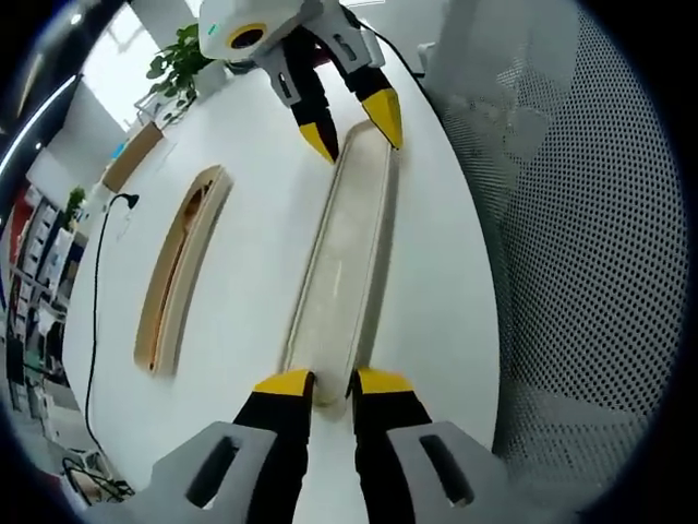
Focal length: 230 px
How much farther into the scene does the white table at column 251, row 218 lie than the long translucent lid at column 344, row 262?
[A] 1.0 in
[B] 8.3 in
[C] 2.0 in
[D] 4.1 in
Answer: [C] 2.0 in
Is the surface at column 478, row 283 nearer than 2.1 in to the camera or not?
[A] Yes
[B] No
Answer: [B] No
What's the camera's distance to the surface at column 336, row 255?
[A] 6.0 in
[B] 1.7 in
[C] 3.9 in
[D] 2.6 in
Answer: [A] 6.0 in
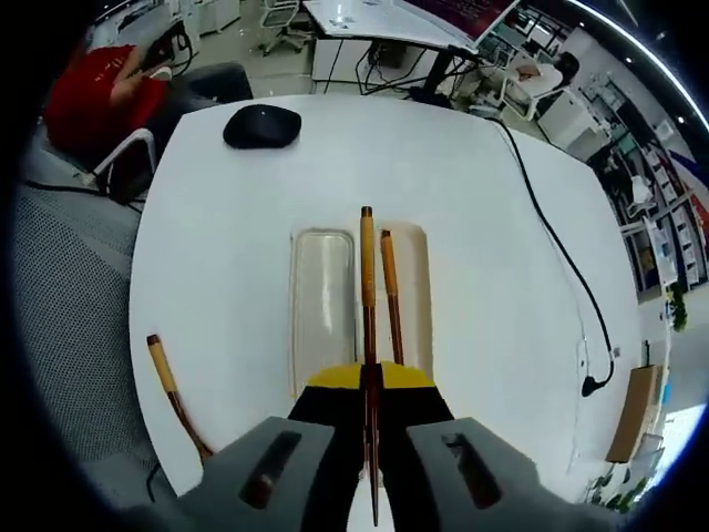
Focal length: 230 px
How much farther into the scene does the surface at column 542, row 136 lie than the wooden handle at column 366, row 255?
[A] 129.1 in
[B] 77.5 in
Answer: [B] 77.5 in
Is the black mouse at column 263, row 125 nearer than 16 in to the camera or not?
[A] Yes
[B] No
Answer: [A] Yes
What's the camera's distance to the white table at column 223, row 244?
[A] 1.7 in
[B] 15.6 in
[C] 7.5 in
[D] 3.6 in
Answer: [C] 7.5 in
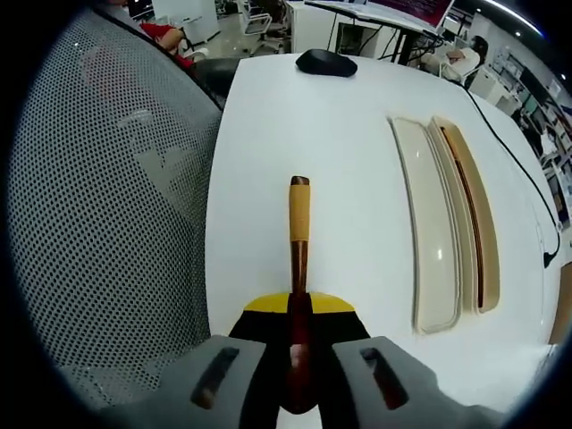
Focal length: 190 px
Is the wooden-handled utensil at column 299, row 224 nearer than 7.8 in to the camera or not?
[A] No
[B] Yes
Answer: [B] Yes
What's the camera's distance to the table at column 294, row 116?
[A] 7.8 in
[B] 2.8 in
[C] 4.7 in
Answer: [A] 7.8 in
